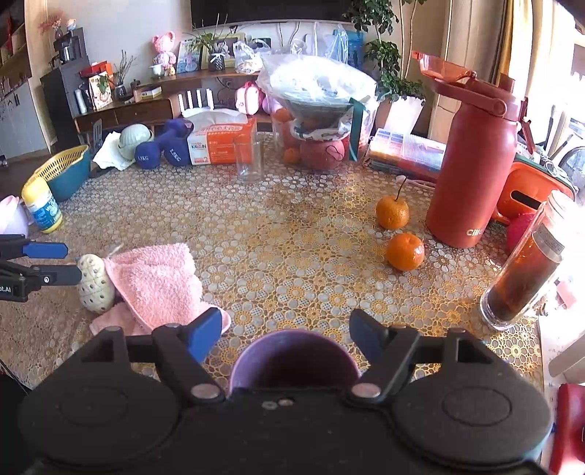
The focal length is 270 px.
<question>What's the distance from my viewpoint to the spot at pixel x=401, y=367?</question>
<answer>6.6 centimeters</answer>
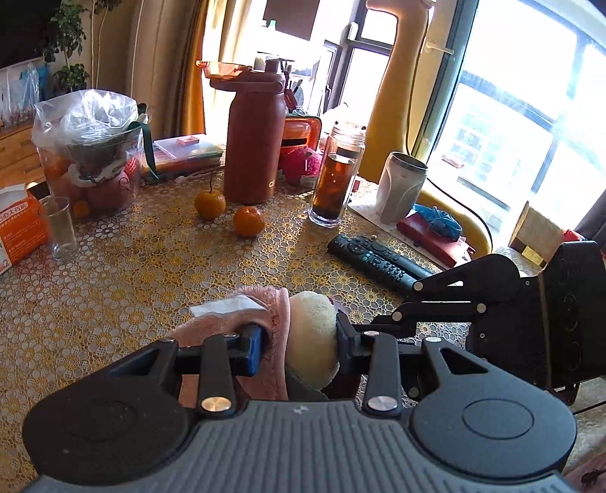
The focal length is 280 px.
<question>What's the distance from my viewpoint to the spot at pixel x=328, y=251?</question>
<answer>45.9 centimeters</answer>
